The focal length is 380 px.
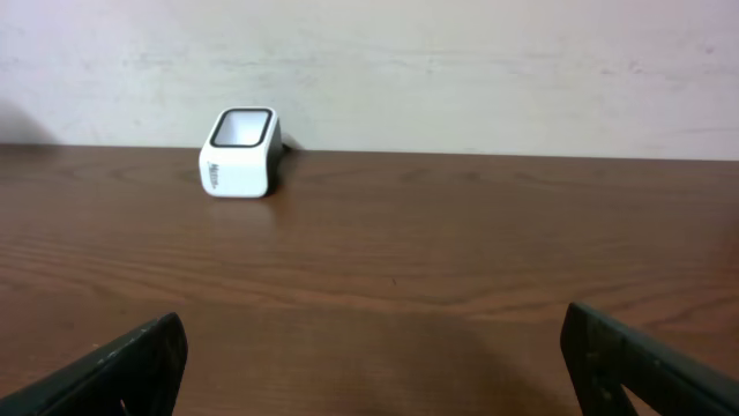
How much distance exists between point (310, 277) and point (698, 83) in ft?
1.898

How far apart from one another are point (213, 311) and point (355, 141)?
35.8 centimetres

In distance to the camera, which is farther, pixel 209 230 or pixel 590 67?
pixel 590 67

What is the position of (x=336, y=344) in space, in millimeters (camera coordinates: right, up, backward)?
(-23, -108, -292)

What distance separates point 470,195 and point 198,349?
0.351 m

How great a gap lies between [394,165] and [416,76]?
13.2 cm

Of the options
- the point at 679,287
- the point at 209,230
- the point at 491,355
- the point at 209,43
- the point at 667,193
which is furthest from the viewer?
the point at 209,43

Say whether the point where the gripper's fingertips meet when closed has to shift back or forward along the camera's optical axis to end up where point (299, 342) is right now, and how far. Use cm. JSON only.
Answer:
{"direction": "forward", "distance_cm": 20.0}

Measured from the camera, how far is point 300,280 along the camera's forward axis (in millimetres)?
356

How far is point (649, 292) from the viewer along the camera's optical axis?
1.088 ft

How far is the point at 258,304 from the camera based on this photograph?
0.329m

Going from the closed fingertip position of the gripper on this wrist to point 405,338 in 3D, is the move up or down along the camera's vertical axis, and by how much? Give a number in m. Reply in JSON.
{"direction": "down", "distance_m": 0.069}

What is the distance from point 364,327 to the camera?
0.305 meters

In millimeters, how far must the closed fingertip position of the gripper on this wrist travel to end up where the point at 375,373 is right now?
194

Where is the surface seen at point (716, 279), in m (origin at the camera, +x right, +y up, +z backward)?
(0.327, -0.068, -0.346)

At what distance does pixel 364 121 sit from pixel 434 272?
11.92 inches

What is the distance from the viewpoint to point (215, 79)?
0.570 m

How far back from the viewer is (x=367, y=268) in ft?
1.205

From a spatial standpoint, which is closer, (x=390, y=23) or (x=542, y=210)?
(x=542, y=210)

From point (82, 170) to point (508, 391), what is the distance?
651 millimetres

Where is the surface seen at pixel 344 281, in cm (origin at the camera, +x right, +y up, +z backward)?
(-2.0, -7.0, -35.3)

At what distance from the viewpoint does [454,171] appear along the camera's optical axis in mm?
543

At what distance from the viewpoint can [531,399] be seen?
0.251 metres

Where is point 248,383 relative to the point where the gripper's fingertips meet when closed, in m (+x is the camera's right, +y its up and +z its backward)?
(-0.083, -0.091, -0.170)

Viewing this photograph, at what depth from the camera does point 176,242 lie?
1.348 feet

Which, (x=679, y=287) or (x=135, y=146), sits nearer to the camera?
(x=679, y=287)

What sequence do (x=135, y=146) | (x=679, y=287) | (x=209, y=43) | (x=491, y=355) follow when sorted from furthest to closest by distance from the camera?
(x=135, y=146), (x=209, y=43), (x=679, y=287), (x=491, y=355)
